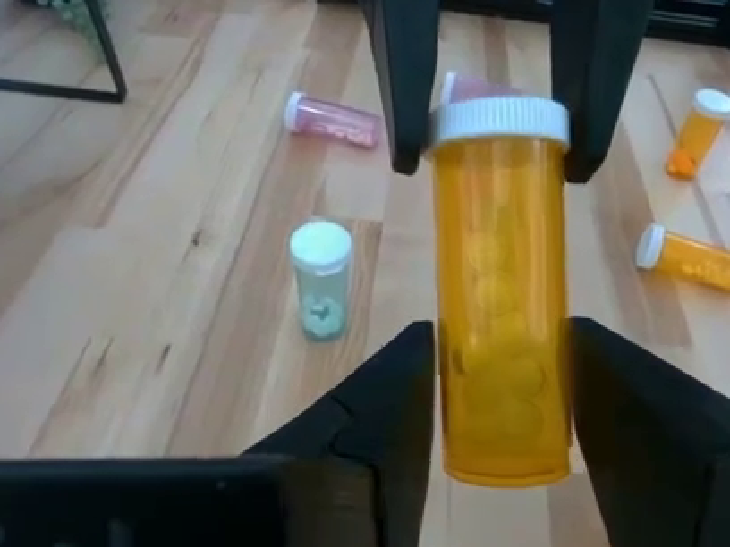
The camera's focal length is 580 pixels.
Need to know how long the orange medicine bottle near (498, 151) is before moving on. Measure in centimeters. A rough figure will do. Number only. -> 6
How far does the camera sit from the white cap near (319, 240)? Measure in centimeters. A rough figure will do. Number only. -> 25
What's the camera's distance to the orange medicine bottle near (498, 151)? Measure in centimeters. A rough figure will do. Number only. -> 9
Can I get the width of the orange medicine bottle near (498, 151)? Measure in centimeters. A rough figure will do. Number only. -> 2
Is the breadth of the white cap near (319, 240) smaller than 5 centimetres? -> yes
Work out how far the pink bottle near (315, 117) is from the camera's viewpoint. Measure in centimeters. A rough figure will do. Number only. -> 39
